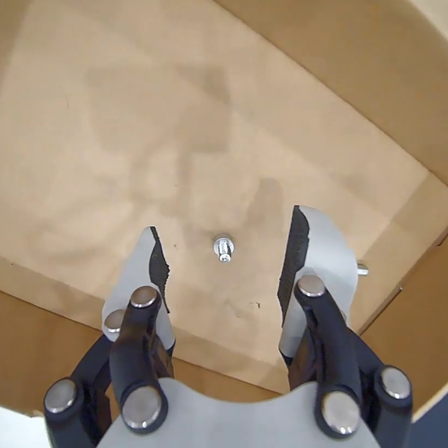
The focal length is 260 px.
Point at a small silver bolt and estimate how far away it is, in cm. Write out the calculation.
Pixel: (224, 250)
Edges: (224, 235), (224, 263)
Apparent size = 263 - 235 = 28 px
Actual size ~ 1.7 cm
Depth = focal length * actual size / apparent size = 260 * 1.7 / 28 = 15.8 cm
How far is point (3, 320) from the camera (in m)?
0.15
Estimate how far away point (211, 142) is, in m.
0.14
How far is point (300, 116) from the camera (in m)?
0.14
